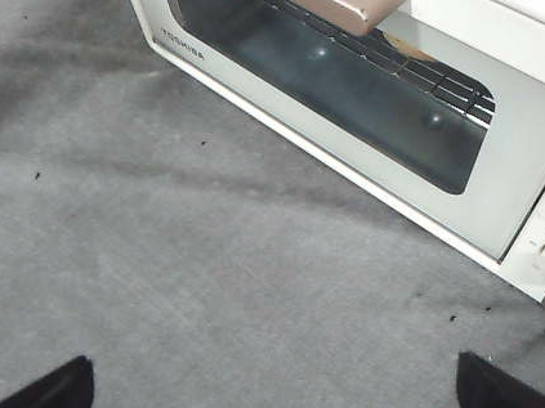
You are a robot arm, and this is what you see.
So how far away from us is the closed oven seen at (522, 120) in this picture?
I'd estimate 0.241 m.
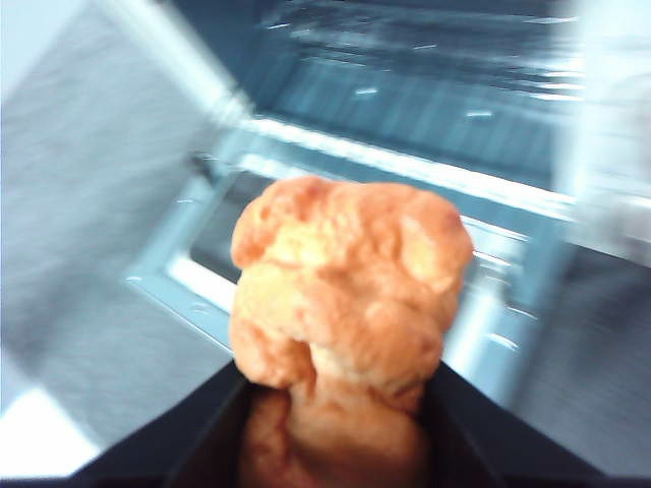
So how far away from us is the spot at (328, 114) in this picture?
I'd estimate 0.409 m.
